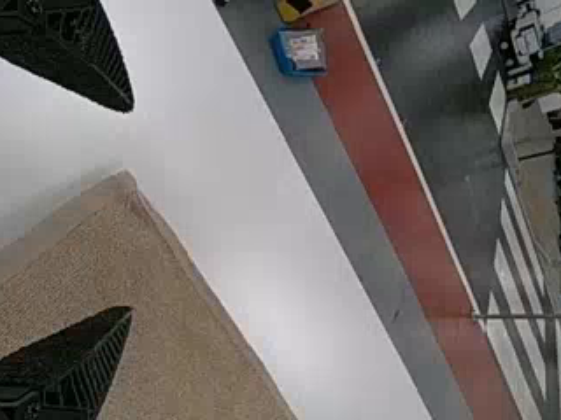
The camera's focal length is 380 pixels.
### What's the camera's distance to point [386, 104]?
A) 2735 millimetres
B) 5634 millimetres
A

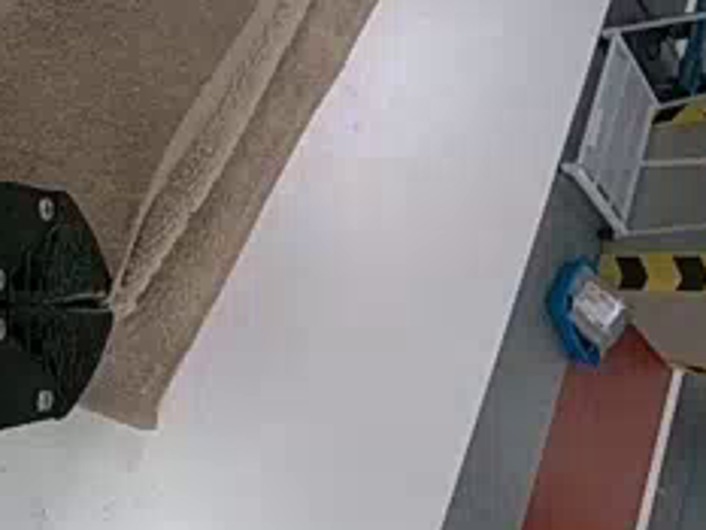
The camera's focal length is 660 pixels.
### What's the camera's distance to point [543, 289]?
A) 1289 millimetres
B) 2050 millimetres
B

